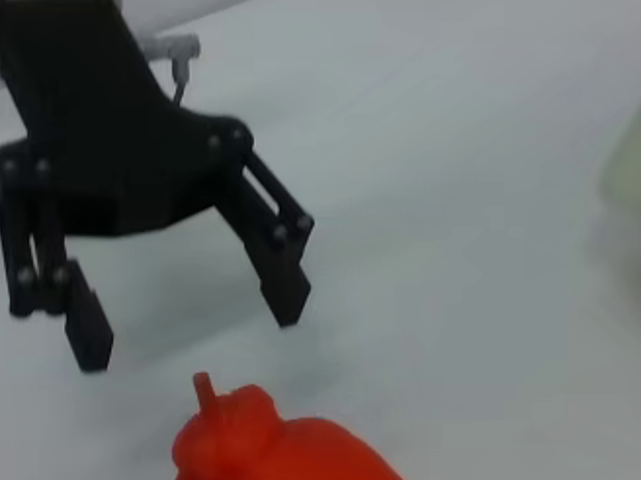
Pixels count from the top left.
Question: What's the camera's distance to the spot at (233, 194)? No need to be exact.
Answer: Approximately 43 centimetres

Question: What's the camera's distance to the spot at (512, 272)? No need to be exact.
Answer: Approximately 50 centimetres

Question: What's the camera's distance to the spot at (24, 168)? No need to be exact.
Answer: Approximately 39 centimetres

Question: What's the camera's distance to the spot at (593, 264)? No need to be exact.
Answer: Approximately 49 centimetres

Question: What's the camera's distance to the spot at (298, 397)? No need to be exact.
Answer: Approximately 46 centimetres

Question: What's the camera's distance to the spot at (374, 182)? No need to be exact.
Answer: Approximately 60 centimetres

